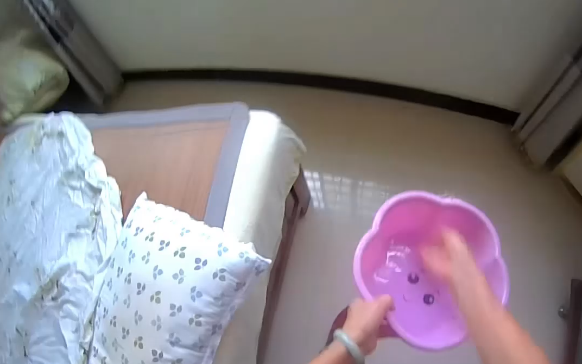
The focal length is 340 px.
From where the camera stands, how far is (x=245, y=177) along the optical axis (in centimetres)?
86.8

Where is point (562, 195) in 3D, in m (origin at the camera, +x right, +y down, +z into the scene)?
(1.247, 0.034, 1.172)

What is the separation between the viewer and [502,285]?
450 millimetres

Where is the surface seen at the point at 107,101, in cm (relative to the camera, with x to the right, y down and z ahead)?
(-113.2, -50.2, 177.6)

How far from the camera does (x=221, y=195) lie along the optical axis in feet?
2.802

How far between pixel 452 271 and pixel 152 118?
3.350 ft

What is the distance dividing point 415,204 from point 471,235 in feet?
0.377

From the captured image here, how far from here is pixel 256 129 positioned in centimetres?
92.7

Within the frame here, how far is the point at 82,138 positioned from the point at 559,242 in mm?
2120

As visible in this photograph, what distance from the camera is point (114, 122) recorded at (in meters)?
1.103

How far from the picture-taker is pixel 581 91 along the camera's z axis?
2.794 ft

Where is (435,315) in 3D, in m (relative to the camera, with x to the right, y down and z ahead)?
(0.254, 0.238, 0.521)

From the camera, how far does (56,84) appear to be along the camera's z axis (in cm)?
156.0

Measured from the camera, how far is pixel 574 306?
0.874m

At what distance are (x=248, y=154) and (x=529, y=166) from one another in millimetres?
1307

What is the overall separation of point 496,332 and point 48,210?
4.490 feet

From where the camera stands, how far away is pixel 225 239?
70.5cm

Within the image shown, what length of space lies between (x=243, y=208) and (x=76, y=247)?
0.591m
